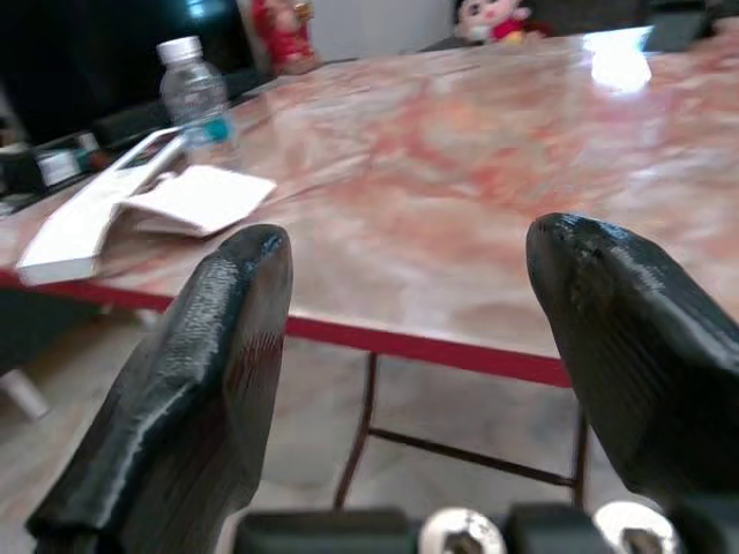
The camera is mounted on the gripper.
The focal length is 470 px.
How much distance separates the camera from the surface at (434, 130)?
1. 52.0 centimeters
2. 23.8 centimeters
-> 1. 52.0 centimeters
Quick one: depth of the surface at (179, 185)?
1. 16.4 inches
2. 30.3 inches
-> 1. 16.4 inches
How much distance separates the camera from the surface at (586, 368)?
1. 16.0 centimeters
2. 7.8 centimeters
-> 2. 7.8 centimeters
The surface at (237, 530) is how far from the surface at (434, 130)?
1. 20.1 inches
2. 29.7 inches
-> 1. 20.1 inches
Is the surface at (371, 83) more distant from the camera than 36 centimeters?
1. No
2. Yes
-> 2. Yes
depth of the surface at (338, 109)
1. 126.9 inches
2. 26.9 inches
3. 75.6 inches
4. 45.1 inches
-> 2. 26.9 inches
